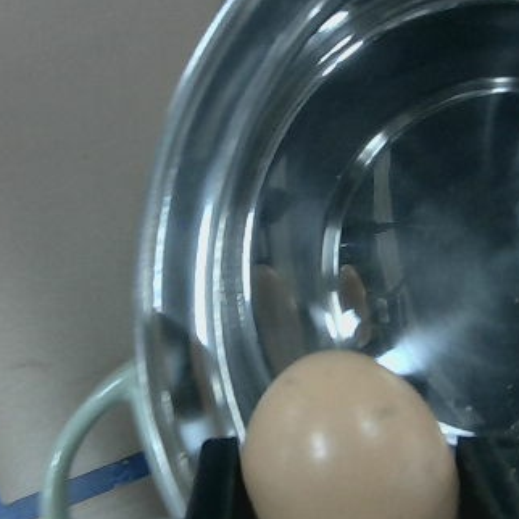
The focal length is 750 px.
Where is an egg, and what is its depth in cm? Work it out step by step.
Location: (345, 455)
Opposite edges: (244, 475), (456, 475)
Size in the image = 456 - 244 = 212 px
Physical size ~ 4.0 cm
Depth = focal length * physical size / size in the image = 750 * 4.0 / 212 = 14.2 cm
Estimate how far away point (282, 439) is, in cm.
13.9
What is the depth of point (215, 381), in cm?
18.8
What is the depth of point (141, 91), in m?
0.305
